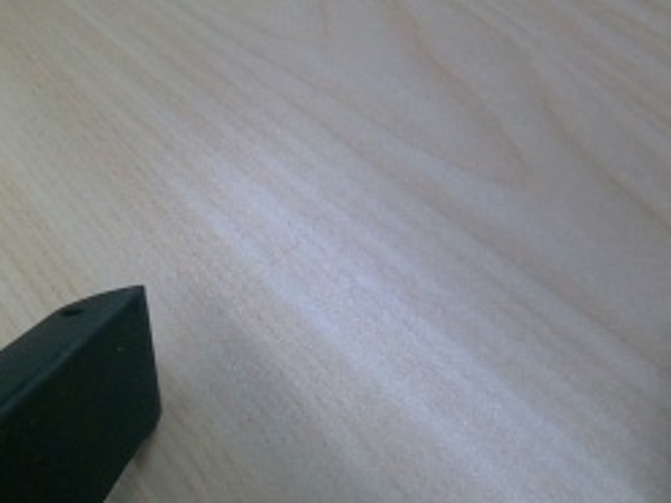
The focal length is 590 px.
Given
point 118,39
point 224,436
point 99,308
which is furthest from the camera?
point 118,39

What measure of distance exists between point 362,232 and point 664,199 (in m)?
0.076

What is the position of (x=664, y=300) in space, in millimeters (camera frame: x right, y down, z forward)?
(67, 10, 114)

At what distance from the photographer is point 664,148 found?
14.9 cm

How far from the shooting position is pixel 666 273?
0.124 metres

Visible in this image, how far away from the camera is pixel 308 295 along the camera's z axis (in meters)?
0.134

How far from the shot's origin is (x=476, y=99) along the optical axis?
0.160 m

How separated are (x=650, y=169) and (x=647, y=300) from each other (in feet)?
0.140

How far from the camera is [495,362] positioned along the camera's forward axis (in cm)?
12.3

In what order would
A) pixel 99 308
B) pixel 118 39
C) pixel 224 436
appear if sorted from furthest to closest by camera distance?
pixel 118 39 > pixel 224 436 > pixel 99 308

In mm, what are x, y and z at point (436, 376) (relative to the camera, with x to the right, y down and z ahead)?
(21, 26, 122)

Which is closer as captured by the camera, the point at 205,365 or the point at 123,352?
the point at 123,352

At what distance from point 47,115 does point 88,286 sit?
0.061m

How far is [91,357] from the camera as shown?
76 mm

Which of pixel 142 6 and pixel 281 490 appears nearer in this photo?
pixel 281 490

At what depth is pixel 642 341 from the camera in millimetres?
107

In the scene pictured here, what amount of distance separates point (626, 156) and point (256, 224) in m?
0.096

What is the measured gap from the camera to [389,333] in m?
0.128

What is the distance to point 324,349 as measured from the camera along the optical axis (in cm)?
12.7

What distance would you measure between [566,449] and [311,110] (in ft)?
0.345

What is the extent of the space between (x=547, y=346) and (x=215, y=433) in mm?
71

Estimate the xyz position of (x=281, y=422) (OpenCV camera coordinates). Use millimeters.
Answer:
(-11, 35, 120)
